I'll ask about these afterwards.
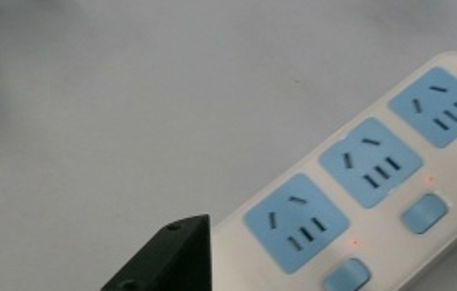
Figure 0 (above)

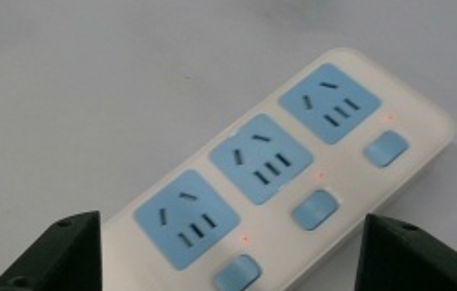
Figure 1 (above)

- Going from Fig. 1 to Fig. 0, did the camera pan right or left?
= left
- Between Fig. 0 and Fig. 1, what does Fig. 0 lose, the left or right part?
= right
